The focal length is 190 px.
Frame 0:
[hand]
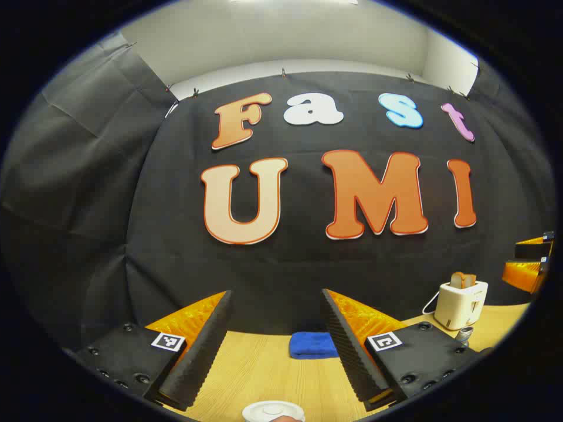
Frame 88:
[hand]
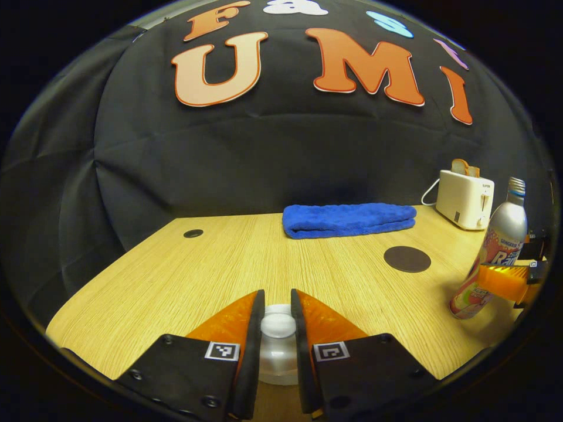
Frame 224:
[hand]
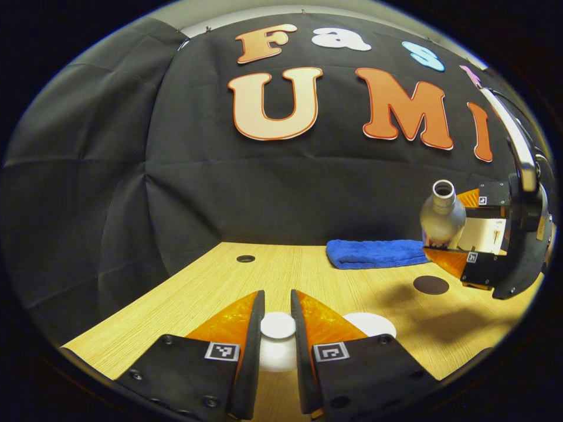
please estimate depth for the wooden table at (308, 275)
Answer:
0.451 m.
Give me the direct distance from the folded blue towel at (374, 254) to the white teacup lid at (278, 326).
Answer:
0.498 m.
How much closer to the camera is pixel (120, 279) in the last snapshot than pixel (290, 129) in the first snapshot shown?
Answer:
0.225 m.
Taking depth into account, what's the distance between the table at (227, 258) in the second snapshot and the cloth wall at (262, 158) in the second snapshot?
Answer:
0.336 m.
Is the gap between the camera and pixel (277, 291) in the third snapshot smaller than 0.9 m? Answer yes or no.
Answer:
Yes.
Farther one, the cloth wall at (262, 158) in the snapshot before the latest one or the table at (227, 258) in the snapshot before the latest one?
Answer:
The cloth wall.
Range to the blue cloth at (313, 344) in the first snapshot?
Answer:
0.400 m.
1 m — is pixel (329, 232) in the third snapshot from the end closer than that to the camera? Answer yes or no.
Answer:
Yes.
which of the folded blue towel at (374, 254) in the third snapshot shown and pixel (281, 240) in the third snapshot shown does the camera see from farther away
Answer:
Pixel (281, 240) in the third snapshot shown.
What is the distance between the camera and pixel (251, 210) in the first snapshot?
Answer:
0.610 m.
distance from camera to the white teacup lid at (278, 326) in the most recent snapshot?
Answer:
0.093 m.
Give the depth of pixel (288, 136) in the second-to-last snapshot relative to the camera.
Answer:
0.495 m.
